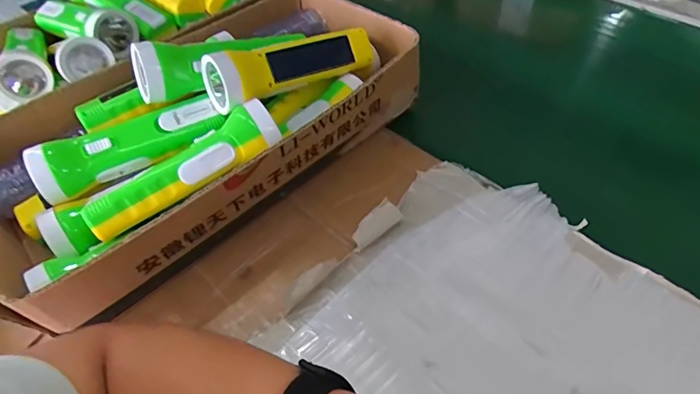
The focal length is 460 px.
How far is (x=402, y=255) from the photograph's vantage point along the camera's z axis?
39.3 centimetres

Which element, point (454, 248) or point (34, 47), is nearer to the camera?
point (454, 248)

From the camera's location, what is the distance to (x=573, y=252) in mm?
376

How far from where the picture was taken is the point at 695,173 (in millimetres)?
1033

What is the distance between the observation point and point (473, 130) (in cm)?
93.2

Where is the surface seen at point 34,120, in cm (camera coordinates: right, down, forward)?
(-29.2, -7.1, 42.3)

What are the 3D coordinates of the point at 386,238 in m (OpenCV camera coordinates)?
(0.032, 0.036, 0.404)

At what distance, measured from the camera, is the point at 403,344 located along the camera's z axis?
341mm

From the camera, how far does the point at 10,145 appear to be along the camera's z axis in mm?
448

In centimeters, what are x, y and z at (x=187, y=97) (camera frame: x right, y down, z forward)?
(-14.7, -9.1, 41.5)

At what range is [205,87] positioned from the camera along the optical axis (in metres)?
0.41

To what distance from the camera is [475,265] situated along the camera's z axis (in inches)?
14.83

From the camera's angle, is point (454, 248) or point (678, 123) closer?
point (454, 248)

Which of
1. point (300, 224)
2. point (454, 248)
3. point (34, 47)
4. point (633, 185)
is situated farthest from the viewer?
point (633, 185)

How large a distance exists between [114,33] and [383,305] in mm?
397

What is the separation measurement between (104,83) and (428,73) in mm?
672

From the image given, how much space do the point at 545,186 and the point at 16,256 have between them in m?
1.17

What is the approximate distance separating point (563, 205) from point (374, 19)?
95.8 centimetres

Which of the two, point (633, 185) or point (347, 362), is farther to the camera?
point (633, 185)

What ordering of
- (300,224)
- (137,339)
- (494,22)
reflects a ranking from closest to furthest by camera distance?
(137,339)
(300,224)
(494,22)

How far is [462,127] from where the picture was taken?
3.115 ft

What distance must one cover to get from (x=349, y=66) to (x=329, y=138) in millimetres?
80

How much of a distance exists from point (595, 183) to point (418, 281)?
1050mm
